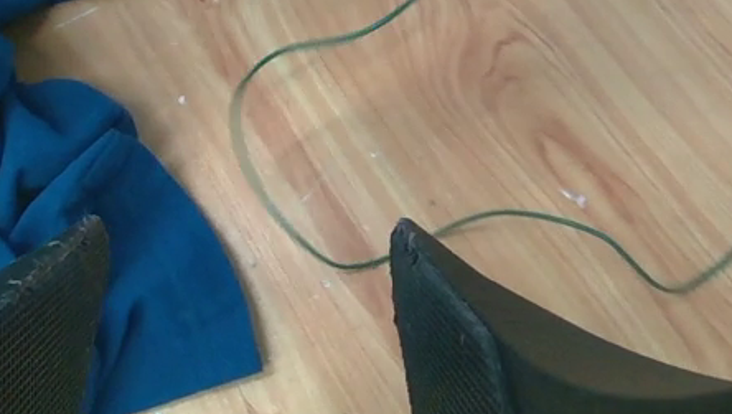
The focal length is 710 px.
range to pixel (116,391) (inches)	11
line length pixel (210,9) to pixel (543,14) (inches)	6
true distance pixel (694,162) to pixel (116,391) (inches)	10
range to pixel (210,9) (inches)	12
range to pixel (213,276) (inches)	11
